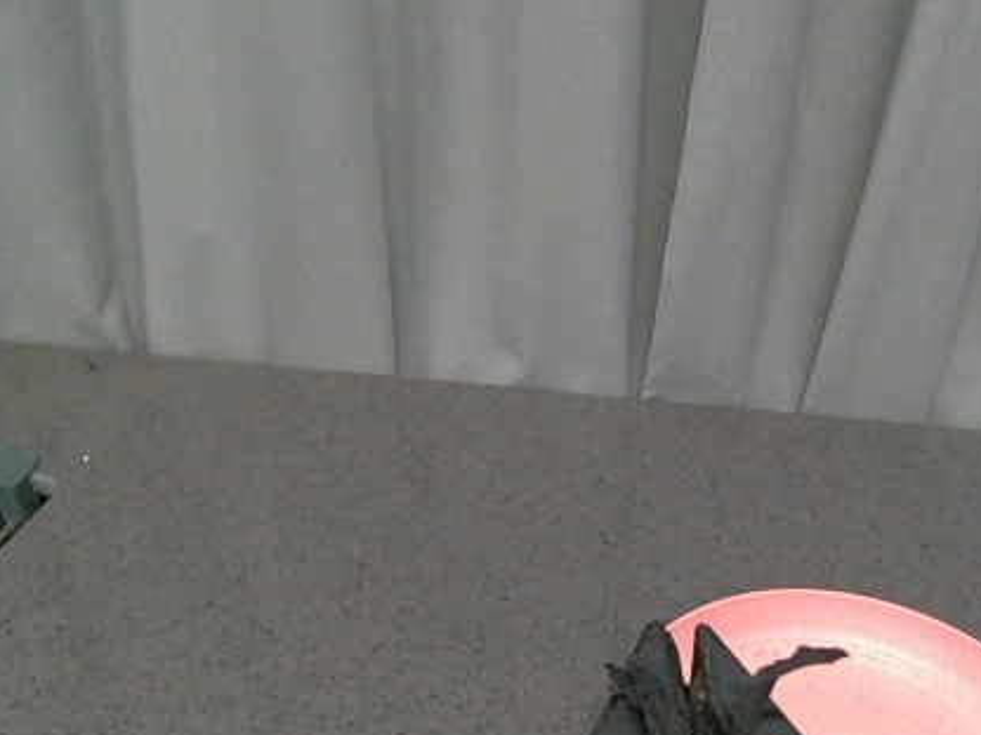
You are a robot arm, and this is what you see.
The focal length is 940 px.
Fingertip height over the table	0.286 m.
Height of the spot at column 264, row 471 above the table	0.000 m.
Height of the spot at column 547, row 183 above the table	0.165 m.
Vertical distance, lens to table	0.357 m.
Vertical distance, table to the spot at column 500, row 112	0.210 m.
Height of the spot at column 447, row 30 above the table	0.259 m.
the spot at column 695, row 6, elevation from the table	0.283 m.
